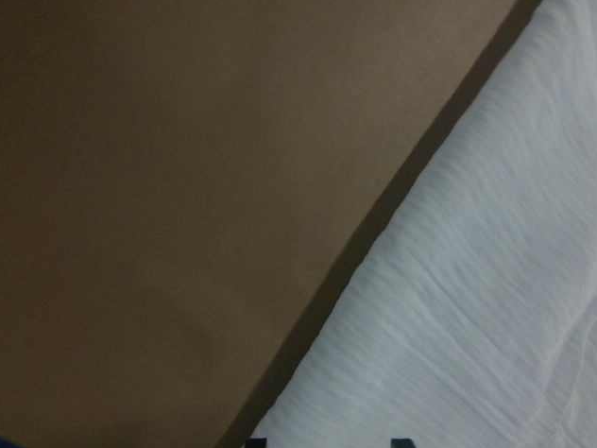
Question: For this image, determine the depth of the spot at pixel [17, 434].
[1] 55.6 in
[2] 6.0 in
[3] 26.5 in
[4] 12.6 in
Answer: 2

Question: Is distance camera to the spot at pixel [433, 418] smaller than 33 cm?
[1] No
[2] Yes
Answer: 2

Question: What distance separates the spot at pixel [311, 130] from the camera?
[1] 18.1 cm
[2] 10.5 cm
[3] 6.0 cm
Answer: 1

